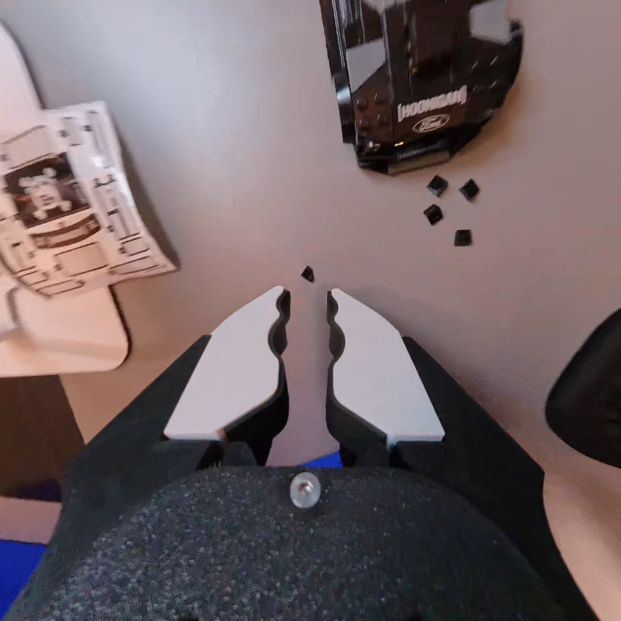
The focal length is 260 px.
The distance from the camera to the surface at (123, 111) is 6.0 inches.
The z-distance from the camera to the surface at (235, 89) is 5.6 inches.
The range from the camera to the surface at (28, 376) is 8.9 inches.
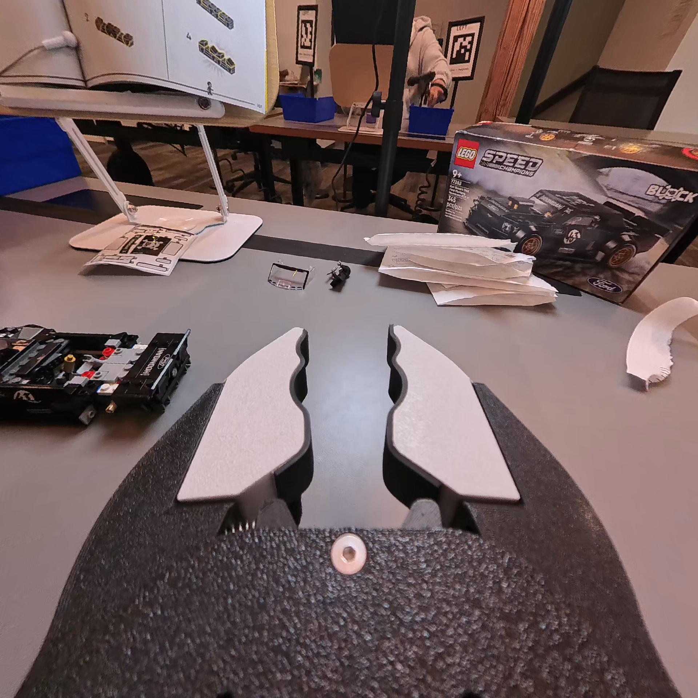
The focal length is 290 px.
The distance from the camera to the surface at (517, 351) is 11.2 inches.
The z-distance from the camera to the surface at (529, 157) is 13.3 inches.
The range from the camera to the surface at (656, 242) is 11.8 inches.
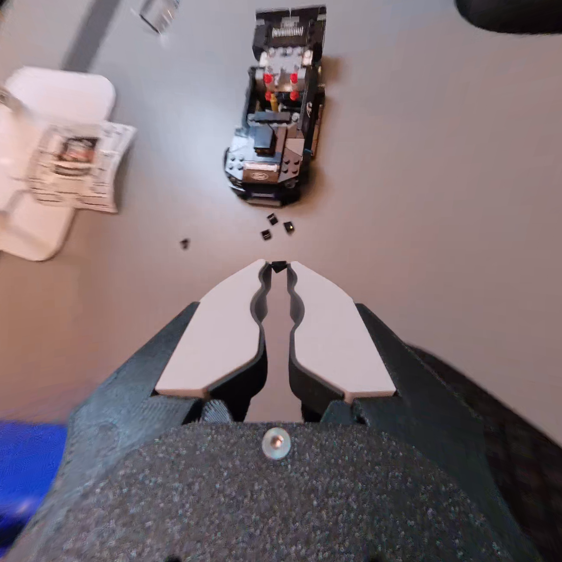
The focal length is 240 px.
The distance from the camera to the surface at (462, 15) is 8.2 inches.
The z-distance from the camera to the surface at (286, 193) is 8.2 inches.
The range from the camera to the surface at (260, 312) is 4.1 inches.
